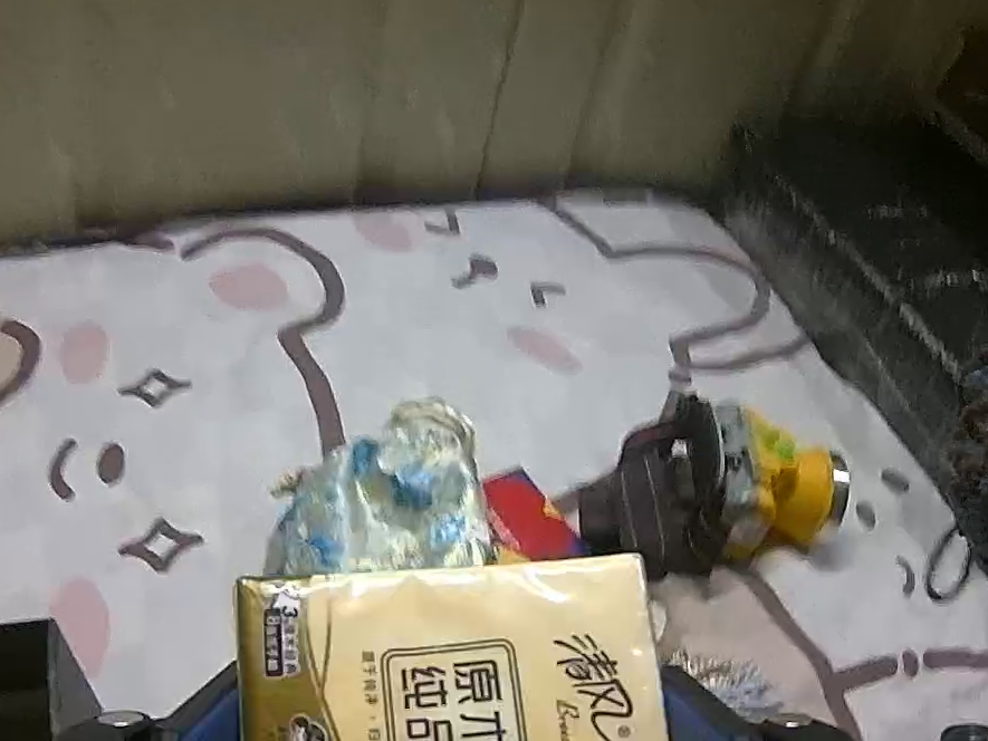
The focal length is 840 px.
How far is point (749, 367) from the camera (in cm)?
51.7
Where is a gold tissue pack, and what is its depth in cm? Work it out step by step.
Pixel: (431, 722)
Edge pixels: (243, 732), (662, 706)
Size in pixels = √((662 - 243)² + (732 - 706)²) = 420 px
Actual size ≈ 6.3 cm
Distance = focal length × actual size / size in pixels = 840 × 6.3 / 420 = 12.6 cm
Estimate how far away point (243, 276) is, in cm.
48.5
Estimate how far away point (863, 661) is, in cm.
37.7
